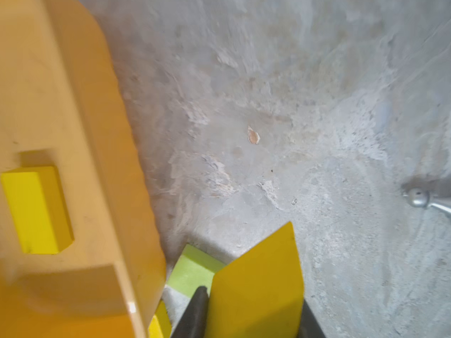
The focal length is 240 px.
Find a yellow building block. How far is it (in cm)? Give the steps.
Position in the image: (32, 187)
Edges: (26, 167), (48, 253)
Size in the image = √((48 - 26)² + (253 - 167)²) = 89 px
Actual size ≈ 6.2 cm
Distance = focal length · actual size / size in the image = 240 · 6.2 / 89 = 16.7 cm
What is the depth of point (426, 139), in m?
0.16
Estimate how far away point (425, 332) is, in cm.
19.4
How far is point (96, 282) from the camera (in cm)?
20.1
